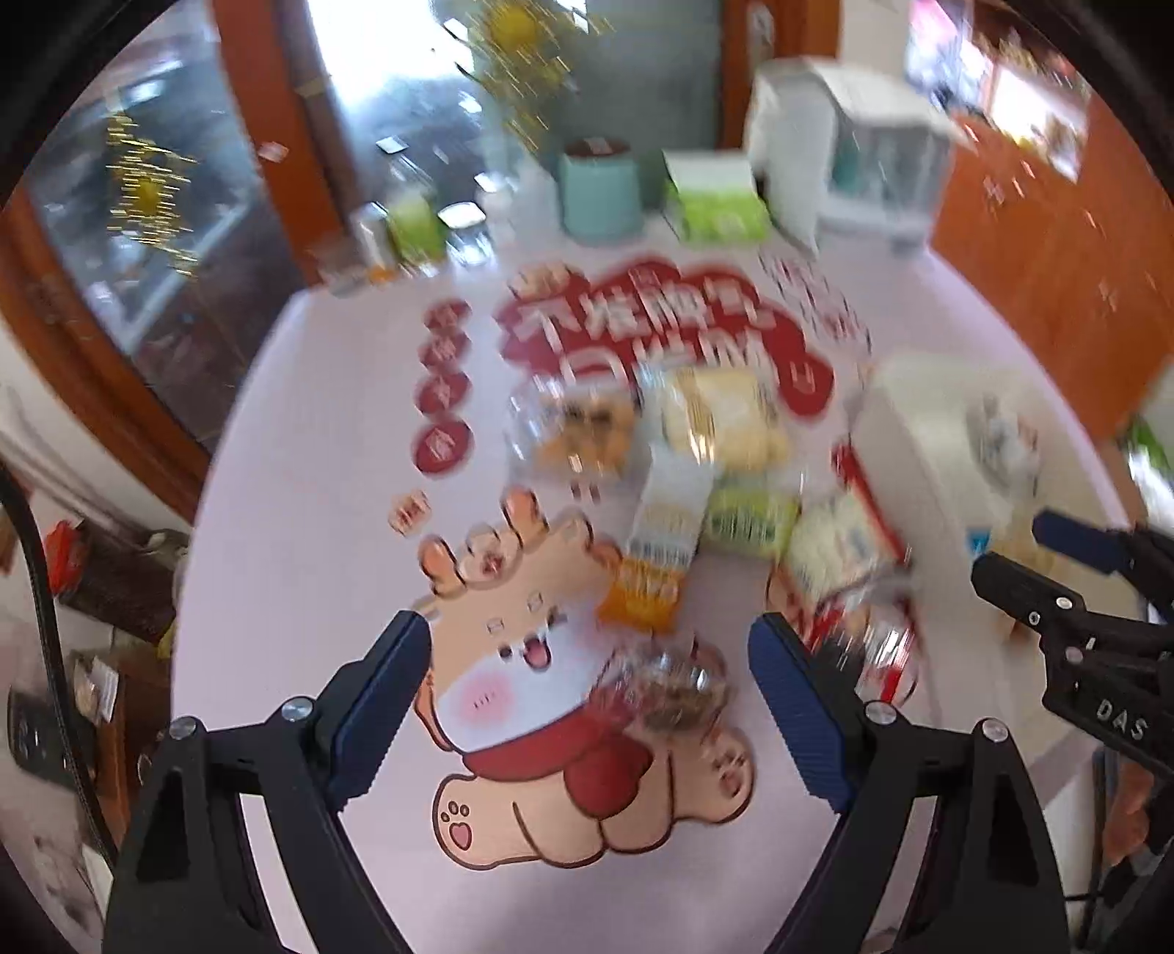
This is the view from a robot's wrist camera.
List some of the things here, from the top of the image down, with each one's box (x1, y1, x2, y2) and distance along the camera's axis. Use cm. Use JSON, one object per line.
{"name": "teal canister", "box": [561, 137, 643, 245], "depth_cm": 47.1}
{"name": "green tissue pack", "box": [664, 150, 770, 244], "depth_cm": 48.8}
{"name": "green bottle", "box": [382, 152, 446, 274], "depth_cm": 49.2}
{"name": "clear plastic snack package", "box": [638, 365, 791, 473], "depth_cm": 32.5}
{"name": "clear plastic snack package", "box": [507, 377, 638, 481], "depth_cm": 31.9}
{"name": "clear plastic snack package", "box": [598, 445, 715, 634], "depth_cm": 28.3}
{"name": "green snack packet", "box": [702, 483, 799, 560], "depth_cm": 29.1}
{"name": "clear plastic snack package", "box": [809, 571, 919, 705], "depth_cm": 26.7}
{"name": "clear plastic snack package", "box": [588, 638, 731, 732], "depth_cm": 26.5}

